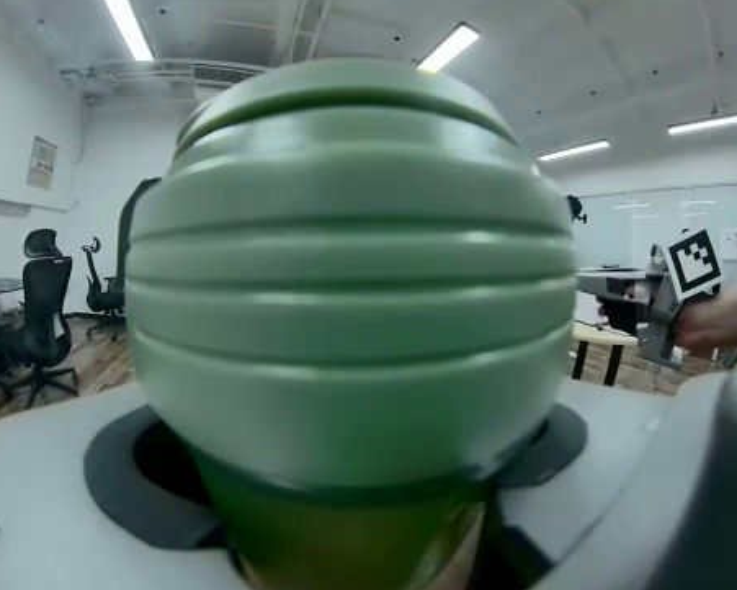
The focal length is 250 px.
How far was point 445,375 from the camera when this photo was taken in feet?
0.31

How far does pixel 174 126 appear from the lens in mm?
2193

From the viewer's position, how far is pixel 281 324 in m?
0.09

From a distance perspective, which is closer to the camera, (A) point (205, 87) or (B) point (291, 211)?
(B) point (291, 211)

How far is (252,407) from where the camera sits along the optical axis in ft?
0.30

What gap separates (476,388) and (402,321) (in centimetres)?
4.6

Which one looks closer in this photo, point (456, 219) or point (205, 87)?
point (456, 219)

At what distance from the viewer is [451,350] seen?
0.314 feet

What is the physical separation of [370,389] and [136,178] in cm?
391.6

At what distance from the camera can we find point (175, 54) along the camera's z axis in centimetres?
152.3

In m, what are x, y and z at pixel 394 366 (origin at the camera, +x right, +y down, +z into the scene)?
(0.010, 0.027, 0.093)

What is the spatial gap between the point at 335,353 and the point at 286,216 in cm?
5.4

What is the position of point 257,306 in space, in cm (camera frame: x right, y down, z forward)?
(-4.1, 0.5, 8.7)

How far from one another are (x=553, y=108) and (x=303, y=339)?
5.36 m

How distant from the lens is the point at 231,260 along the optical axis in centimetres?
8.6

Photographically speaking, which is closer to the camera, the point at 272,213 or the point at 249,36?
the point at 272,213

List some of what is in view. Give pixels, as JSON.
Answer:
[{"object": "pale ribbed lid", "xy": [350, 259]}]

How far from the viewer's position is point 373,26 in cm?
171.5
